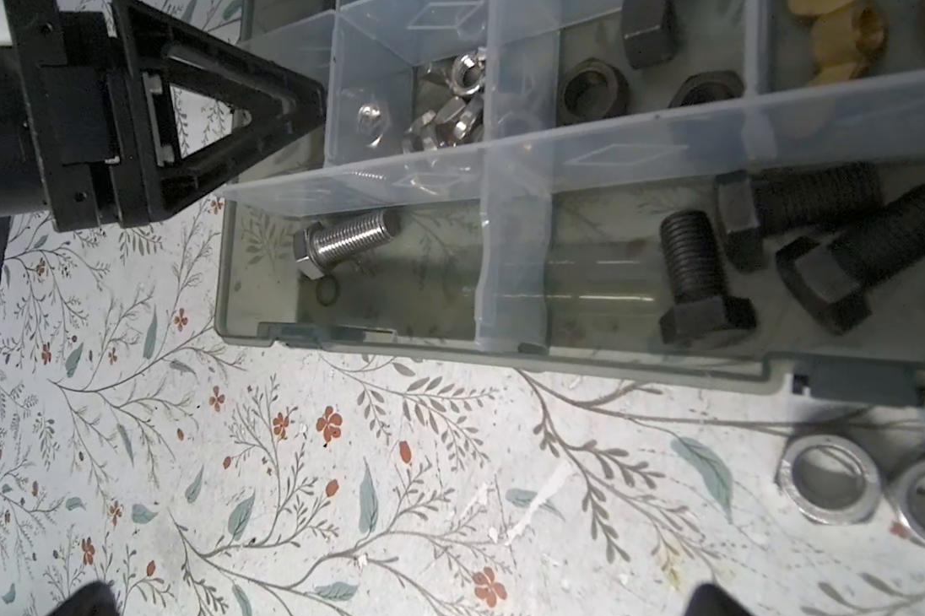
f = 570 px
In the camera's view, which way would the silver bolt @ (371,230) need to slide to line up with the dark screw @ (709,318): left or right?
right
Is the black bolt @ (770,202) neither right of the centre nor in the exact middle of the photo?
no
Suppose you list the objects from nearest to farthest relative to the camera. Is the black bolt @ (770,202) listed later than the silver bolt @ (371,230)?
no
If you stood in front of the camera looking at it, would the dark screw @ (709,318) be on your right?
no
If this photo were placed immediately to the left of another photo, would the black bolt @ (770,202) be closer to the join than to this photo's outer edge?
yes
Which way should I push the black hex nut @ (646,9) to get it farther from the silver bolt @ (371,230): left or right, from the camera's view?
right
